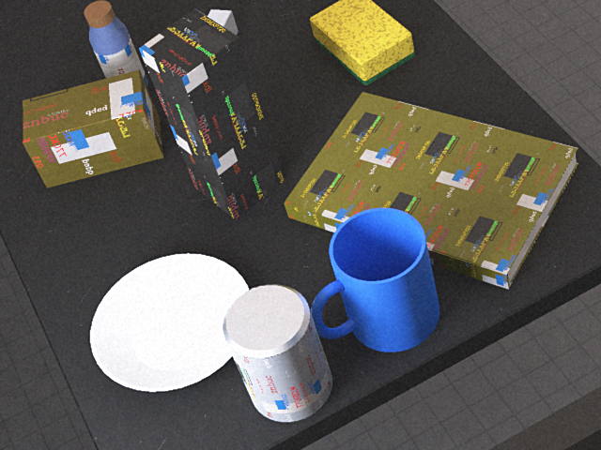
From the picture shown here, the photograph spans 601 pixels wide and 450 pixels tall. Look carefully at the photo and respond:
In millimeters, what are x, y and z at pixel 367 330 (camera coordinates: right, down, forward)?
(59, 93, 1081)

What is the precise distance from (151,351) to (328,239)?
0.661 feet

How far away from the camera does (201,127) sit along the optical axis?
1.136 meters

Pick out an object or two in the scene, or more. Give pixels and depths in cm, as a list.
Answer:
- box [91,128]: 126.8 cm

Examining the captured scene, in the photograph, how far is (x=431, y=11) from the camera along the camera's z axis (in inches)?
54.25

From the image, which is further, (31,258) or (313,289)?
(31,258)

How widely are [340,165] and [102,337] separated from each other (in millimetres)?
289

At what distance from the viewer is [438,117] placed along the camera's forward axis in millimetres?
1239

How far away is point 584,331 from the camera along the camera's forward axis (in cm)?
215.9

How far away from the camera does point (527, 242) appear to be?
1.129 meters

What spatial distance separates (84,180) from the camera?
1317mm

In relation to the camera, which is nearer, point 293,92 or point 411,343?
point 411,343

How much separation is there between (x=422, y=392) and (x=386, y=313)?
112.5 cm

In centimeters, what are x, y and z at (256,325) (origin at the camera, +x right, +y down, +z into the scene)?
(-3.6, 8.3, 100.7)

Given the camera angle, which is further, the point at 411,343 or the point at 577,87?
the point at 577,87

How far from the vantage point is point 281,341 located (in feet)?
3.255

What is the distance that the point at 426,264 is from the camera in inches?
41.17

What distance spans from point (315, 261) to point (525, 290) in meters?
0.203
